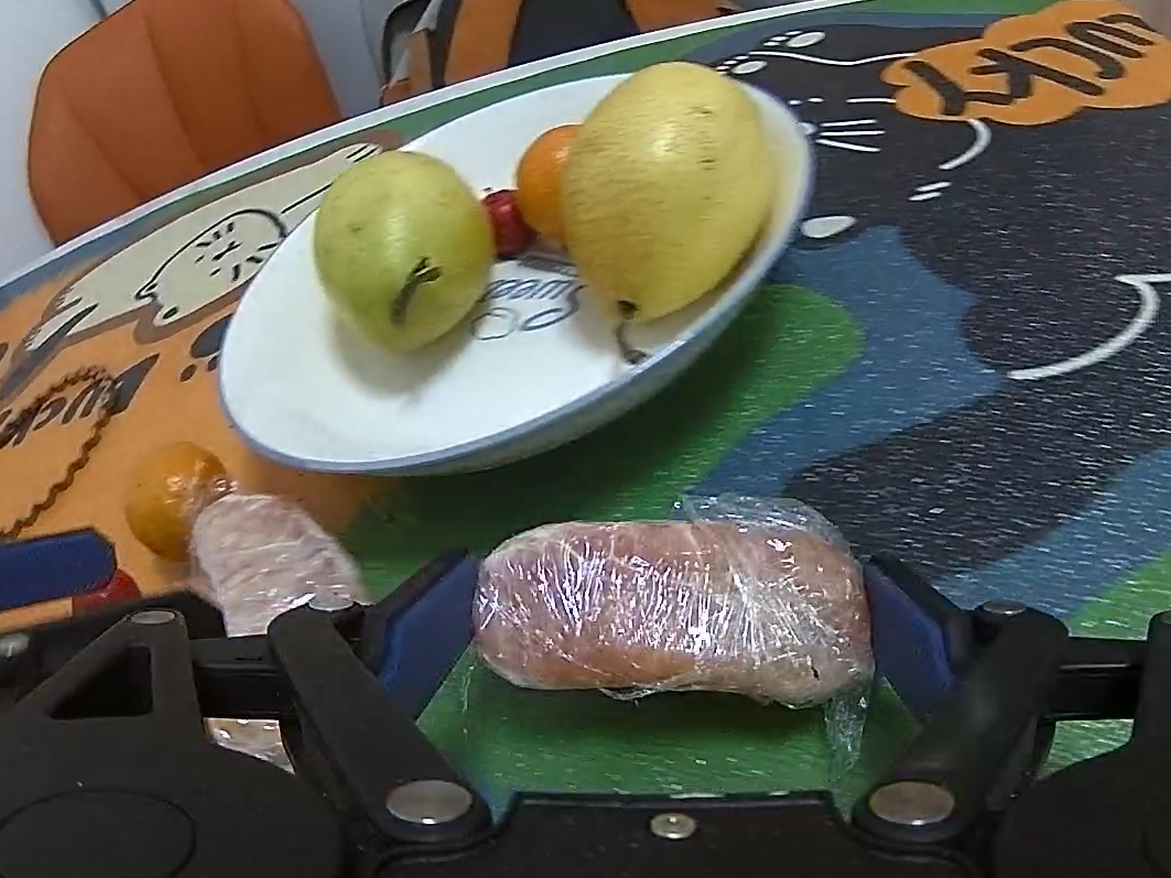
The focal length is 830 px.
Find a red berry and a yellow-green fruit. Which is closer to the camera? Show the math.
Red berry: at (511, 229), depth ≈ 29.2 cm
Yellow-green fruit: at (670, 180), depth ≈ 21.8 cm
Compare the depths: 21.8 < 29.2
Closer: yellow-green fruit
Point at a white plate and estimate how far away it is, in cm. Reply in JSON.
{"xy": [529, 374], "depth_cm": 25.1}
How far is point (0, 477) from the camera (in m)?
0.33
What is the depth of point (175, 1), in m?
0.93
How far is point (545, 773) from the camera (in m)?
0.16
